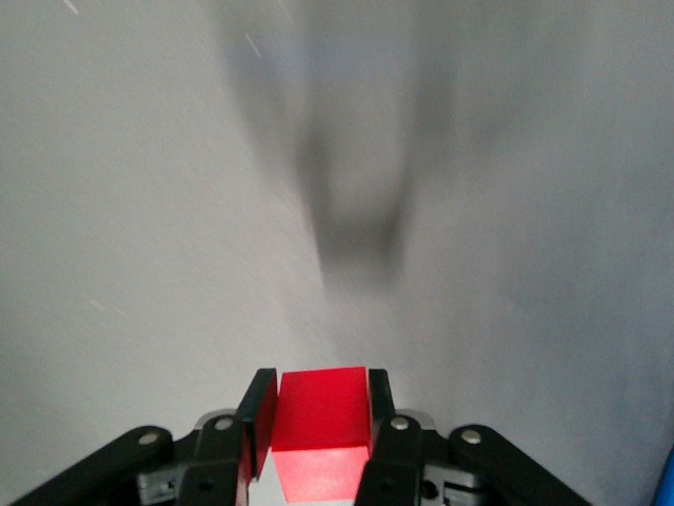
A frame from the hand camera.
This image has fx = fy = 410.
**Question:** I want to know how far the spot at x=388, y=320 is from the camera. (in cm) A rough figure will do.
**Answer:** ~23 cm

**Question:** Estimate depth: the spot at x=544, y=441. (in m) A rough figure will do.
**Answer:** ~0.28 m

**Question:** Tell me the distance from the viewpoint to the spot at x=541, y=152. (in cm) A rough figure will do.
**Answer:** ~18 cm

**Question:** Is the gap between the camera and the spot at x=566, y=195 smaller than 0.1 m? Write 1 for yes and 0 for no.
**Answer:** 0

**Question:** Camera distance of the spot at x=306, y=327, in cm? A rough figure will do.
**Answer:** ~23 cm

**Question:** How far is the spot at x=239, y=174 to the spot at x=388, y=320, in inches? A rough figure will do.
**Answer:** ~4 in

